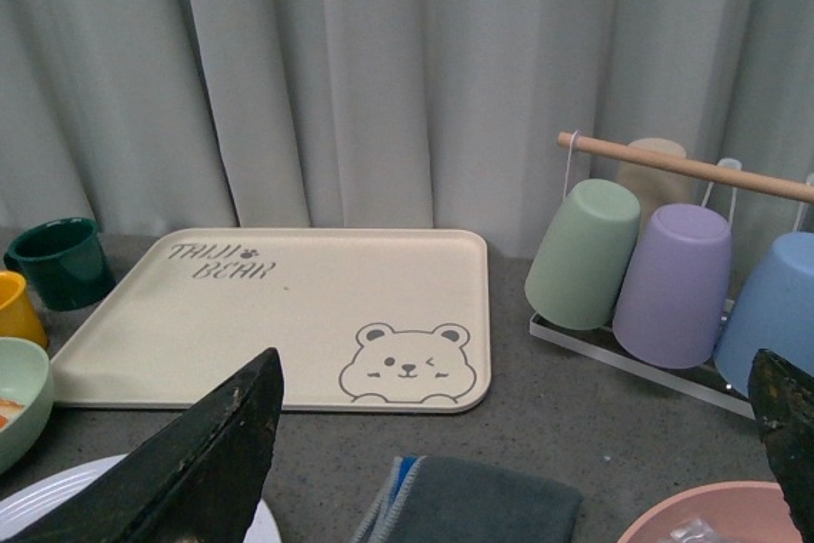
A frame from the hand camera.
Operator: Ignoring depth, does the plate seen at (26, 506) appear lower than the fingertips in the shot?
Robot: Yes.
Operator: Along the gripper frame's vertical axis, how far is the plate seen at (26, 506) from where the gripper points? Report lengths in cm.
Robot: 26.1 cm down.
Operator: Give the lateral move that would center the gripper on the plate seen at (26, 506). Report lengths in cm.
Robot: 28.4 cm to the left.
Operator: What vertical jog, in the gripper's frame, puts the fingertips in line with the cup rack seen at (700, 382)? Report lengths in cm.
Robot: 26.1 cm down.
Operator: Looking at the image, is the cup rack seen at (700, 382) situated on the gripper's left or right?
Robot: Right.
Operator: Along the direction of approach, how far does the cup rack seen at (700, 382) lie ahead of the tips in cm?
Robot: About 26.0 cm.
